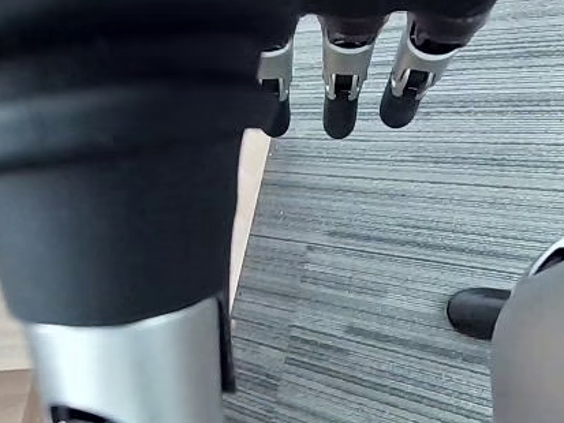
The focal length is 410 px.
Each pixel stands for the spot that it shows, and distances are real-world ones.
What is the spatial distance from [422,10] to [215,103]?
57 mm

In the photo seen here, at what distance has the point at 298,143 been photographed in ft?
2.427

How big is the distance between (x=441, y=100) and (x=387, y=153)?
113 mm

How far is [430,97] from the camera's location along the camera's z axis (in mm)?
658

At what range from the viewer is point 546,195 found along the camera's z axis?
55.3cm

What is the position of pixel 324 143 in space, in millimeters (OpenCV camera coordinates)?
(73, -116, 717)

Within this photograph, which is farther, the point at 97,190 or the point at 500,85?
the point at 500,85

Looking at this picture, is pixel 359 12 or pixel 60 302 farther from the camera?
pixel 359 12

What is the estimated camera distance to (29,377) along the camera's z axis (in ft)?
2.356

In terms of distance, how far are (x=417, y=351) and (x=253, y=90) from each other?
22.94 inches

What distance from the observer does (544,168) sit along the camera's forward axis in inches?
22.16

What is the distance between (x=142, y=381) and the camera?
2.29 inches

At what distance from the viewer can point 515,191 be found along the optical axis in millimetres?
570

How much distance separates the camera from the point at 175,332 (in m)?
0.061

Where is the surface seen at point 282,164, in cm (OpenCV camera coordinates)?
(0.0, -8.4, 74.4)

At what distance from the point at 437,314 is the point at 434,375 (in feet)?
0.273

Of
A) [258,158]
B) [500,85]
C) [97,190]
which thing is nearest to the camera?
[97,190]

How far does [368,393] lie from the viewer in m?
0.579

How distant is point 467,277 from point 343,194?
0.226 meters

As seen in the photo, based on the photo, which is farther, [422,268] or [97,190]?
[422,268]

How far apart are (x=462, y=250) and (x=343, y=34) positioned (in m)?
0.519

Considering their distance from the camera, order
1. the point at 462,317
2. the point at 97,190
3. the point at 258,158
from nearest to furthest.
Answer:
the point at 97,190, the point at 462,317, the point at 258,158

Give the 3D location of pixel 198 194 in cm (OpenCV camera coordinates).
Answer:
(-1.2, -0.2, 6.0)
